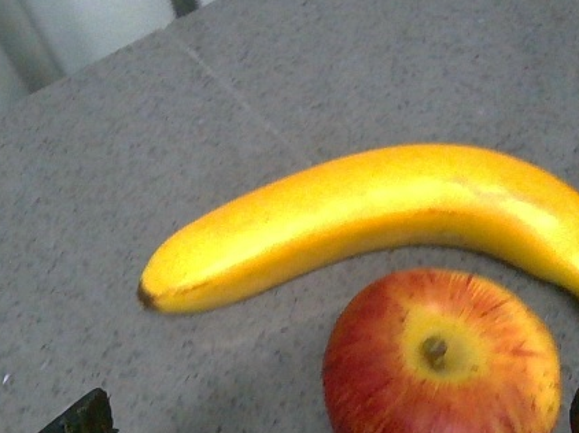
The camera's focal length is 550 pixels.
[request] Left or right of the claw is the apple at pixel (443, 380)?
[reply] right
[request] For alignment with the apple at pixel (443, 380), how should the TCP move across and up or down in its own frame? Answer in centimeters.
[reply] 3.4 centimeters to the right / 3.1 centimeters down
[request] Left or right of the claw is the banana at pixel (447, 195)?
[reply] right
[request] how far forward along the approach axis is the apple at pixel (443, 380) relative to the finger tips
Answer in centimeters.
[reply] approx. 3.7 centimeters
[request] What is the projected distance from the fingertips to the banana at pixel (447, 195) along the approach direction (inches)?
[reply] approx. 5.7 inches
